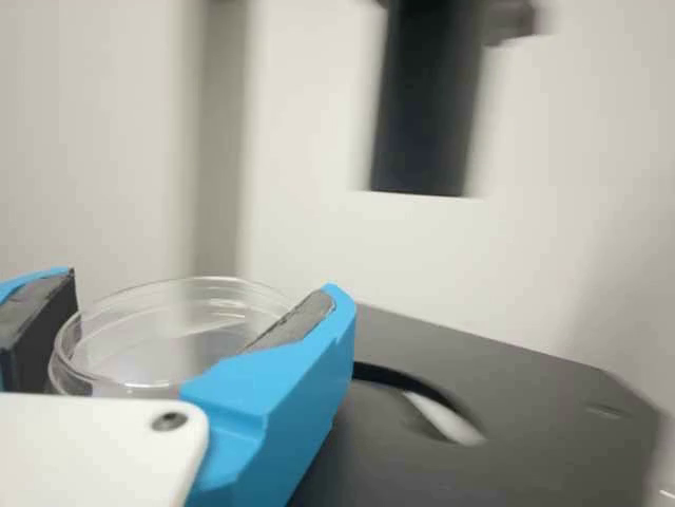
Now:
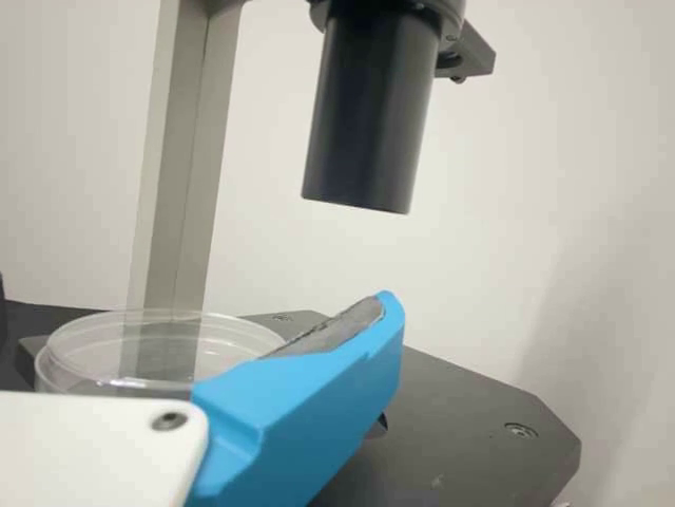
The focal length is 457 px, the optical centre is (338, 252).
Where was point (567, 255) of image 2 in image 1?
[610, 230]
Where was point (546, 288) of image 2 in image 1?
[590, 267]
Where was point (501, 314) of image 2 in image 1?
[544, 297]
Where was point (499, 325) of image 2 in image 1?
[542, 309]
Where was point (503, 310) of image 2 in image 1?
[546, 292]
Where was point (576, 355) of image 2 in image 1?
[627, 332]
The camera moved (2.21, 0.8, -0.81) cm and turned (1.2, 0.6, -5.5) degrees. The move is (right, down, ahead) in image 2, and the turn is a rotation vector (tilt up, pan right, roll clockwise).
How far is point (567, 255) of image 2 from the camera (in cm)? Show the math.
Match in image 1: (610, 230)
Lens distortion: small
With the camera's turn undone = (610, 230) rotated by (-1.2, -0.6, 5.5) degrees = (604, 265)
Shift in x = 604 − 567 = 37 px
Pixels from centre = 604 − 338 = 266 px
Depth = (focal length × move right − pixels from centre × move ahead) / shift = (457 × 2.21 − 266 × (-0.81)) / 37 = (1009.97 − (-215.46)) / 37 = 1225.43 / 37 = 33.1 cm
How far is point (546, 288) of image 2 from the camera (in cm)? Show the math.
Match in image 1: (590, 267)
Lens distortion: small
With the camera's turn undone = (590, 267) rotated by (-1.2, -0.6, 5.5) degrees = (581, 300)
Shift in x = 581 − 546 = 35 px
Pixels from centre = 581 − 338 = 243 px
Depth = (focal length × move right − pixels from centre × move ahead) / shift = (457 × 2.21 − 243 × (-0.81)) / 35 = (1009.97 − (-196.83)) / 35 = 1206.8 / 35 = 34.5 cm
